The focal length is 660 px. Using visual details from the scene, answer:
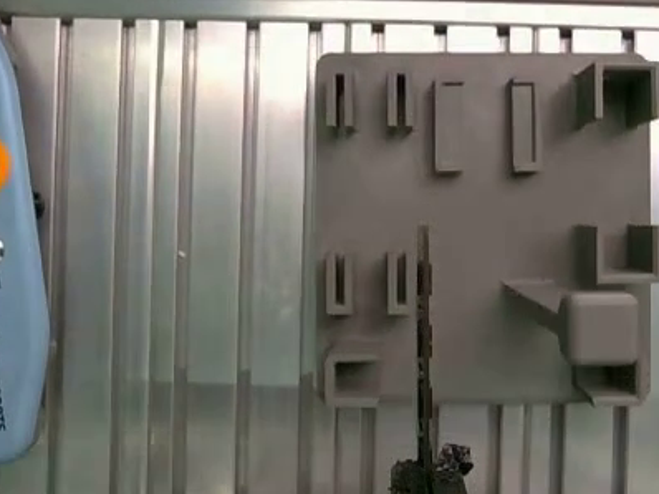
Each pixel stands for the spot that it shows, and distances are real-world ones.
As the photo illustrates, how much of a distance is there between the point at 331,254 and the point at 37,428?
0.663 ft

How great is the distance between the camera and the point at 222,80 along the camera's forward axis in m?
0.415

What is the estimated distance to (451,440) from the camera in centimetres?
41.2

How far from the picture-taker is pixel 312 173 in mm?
412

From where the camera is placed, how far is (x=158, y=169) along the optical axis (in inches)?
16.55

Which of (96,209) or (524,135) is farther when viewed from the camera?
(96,209)

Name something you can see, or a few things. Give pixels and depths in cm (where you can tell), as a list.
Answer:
- ram (424, 329)
- grey holder plate (484, 188): 39.7 cm

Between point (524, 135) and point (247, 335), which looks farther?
point (247, 335)

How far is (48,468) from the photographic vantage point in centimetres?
43.4

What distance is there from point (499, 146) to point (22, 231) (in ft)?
0.933

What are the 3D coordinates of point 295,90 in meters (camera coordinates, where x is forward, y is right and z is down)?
(0.412, -0.021, -0.098)

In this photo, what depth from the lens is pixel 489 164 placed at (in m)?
0.397

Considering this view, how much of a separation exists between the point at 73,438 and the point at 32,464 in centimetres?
3.2

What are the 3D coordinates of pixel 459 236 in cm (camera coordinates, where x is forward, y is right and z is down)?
(40.0, 8.0, -0.7)

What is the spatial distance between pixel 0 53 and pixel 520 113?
30.7 cm

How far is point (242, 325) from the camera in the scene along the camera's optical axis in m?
0.421

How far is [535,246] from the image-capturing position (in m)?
0.396
